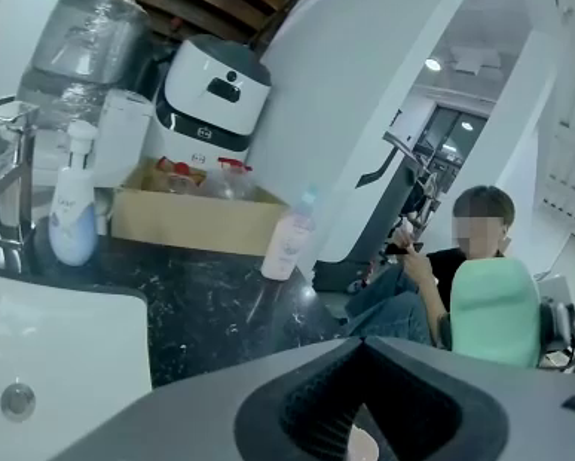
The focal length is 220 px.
Operator: From where this photo was taken, how far away is the spot at pixel column 228, row 234 (mm)? Use a full sentence.
Robot: Seen from the camera, the spot at pixel column 228, row 234 lies at a depth of 752mm.
Operator: How far does the camera sit from the spot at pixel column 354, row 92 (mm)? Use a full sentence.
Robot: The range from the camera to the spot at pixel column 354, row 92 is 754mm.
Operator: How far into the scene is the spot at pixel column 510, row 106, counting from the camera (mm)? Use a full sentence.
Robot: The estimated depth of the spot at pixel column 510, row 106 from the camera is 803mm.
Operator: I want to know how far the spot at pixel column 155, row 197 is from the spot at pixel column 228, row 234. Use mm. Use a full sentence.
Robot: The straight-line distance between the spot at pixel column 155, row 197 and the spot at pixel column 228, row 234 is 245mm.
Operator: What is the depth value of the spot at pixel column 286, row 82 (mm)? Use a full sentence.
Robot: The camera depth at the spot at pixel column 286, row 82 is 1296mm.
Operator: the depth at the spot at pixel column 520, row 201 (mm)? Use a full sentence.
Robot: In this image, the depth of the spot at pixel column 520, row 201 is roughly 3400mm.
Operator: How far from the camera would you say the spot at pixel column 155, row 197 is (mm)? Use a full sentence.
Robot: The spot at pixel column 155, row 197 sits 598mm from the camera.
Operator: Camera-to-spot at pixel column 390, row 73 range (mm)? Use a full sentence.
Robot: The depth of the spot at pixel column 390, row 73 is 621mm.
